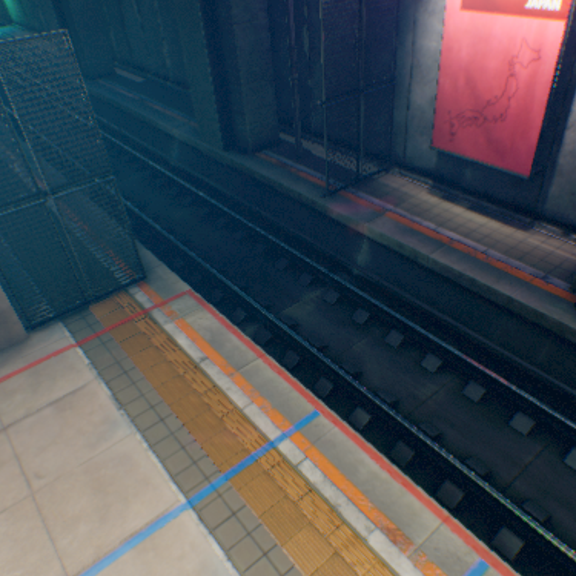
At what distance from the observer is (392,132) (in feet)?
45.0

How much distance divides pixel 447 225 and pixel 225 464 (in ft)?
25.8

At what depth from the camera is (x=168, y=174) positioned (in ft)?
57.8

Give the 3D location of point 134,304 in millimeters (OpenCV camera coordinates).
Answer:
(-3144, 362, 10253)

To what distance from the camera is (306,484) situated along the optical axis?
6661 millimetres

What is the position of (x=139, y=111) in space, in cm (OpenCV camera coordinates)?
(-609, -725, 2077)

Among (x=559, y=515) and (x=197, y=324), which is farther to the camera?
(x=197, y=324)

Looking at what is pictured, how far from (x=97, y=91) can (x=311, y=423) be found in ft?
71.4

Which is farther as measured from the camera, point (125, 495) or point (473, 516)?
point (473, 516)

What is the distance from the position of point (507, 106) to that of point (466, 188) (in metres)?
2.75

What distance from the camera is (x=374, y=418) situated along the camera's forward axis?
8.91 metres

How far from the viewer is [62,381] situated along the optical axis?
863cm

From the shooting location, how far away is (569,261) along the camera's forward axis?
10.2 metres

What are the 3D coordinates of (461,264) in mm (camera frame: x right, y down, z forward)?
(3757, -486, 10474)

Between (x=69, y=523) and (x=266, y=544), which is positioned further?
(x=69, y=523)

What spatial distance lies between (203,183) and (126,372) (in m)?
10.5

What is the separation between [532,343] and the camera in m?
9.44

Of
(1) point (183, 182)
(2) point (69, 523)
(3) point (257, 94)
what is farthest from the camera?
(1) point (183, 182)

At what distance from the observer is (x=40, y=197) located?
890 cm

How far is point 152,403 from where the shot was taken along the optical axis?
810 centimetres

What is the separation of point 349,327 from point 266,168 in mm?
6592

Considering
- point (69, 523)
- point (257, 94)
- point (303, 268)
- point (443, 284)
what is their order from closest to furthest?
point (69, 523) → point (443, 284) → point (303, 268) → point (257, 94)

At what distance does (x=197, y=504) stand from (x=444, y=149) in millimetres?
9617
